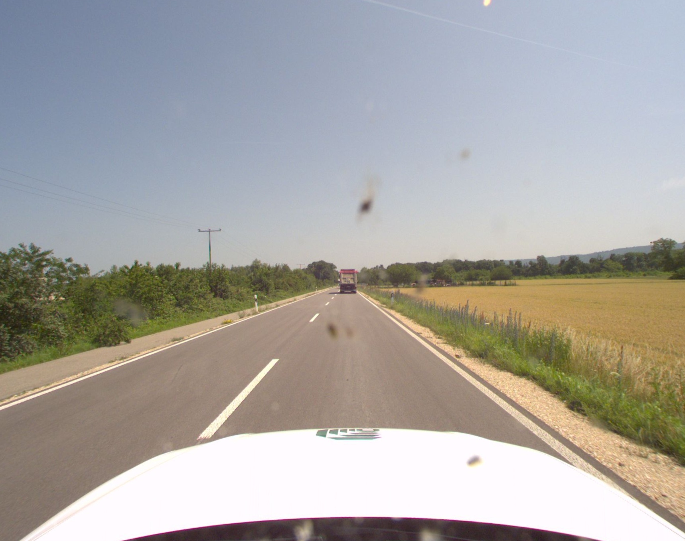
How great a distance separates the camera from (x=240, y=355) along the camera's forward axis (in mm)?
8489

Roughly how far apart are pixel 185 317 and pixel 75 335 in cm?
817

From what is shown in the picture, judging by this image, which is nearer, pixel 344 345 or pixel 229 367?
pixel 229 367

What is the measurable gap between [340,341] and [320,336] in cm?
124

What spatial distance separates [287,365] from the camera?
7252 millimetres

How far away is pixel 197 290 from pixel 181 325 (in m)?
7.88

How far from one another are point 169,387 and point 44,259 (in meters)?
48.7

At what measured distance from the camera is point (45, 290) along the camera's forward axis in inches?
433

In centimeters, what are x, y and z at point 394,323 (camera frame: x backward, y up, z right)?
(-1477, -198, 198)

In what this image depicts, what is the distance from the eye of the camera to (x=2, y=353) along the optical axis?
9.94 metres

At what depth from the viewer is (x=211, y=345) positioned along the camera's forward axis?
10.4 metres

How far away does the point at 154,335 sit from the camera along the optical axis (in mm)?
15863

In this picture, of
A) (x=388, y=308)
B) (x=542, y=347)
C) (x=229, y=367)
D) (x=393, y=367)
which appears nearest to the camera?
(x=393, y=367)

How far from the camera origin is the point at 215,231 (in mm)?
66492

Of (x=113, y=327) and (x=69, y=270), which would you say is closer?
(x=113, y=327)

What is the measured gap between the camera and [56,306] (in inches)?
570

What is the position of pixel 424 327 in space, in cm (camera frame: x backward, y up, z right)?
(-1389, -202, 294)

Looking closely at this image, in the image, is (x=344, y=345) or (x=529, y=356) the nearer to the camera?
(x=529, y=356)

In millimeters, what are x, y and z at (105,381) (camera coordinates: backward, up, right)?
(-6791, -1938, -4178)

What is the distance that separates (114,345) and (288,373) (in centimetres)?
954

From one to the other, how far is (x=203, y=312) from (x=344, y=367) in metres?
20.9

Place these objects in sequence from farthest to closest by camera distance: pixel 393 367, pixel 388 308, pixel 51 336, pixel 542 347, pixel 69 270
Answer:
pixel 69 270 > pixel 388 308 > pixel 51 336 > pixel 542 347 > pixel 393 367

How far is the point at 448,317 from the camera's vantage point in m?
13.2
